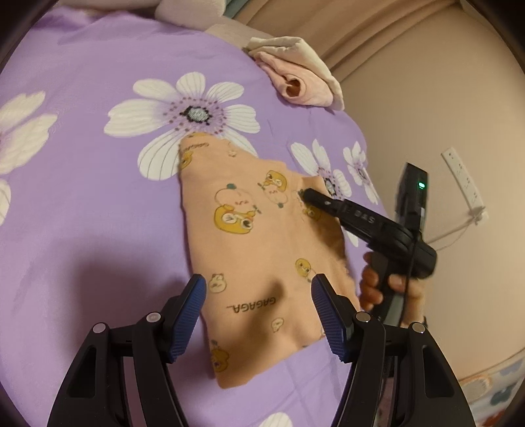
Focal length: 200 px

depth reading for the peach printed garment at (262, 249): 16.7 centimetres.
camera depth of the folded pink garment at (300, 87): 36.1 centimetres.
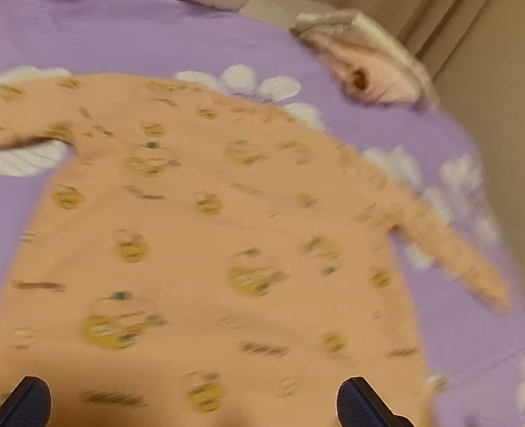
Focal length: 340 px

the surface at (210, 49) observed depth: 50.8 centimetres.
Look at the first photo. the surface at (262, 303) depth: 14.7 centimetres.
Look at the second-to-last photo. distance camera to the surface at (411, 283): 16.1 centimetres.
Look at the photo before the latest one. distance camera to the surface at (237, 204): 17.2 centimetres.
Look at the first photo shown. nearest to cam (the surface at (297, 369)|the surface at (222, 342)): The surface at (222, 342).
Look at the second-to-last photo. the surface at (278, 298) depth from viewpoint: 15.4 centimetres.
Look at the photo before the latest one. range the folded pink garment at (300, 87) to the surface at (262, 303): 42.7 centimetres.
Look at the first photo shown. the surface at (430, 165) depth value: 75.4 centimetres.
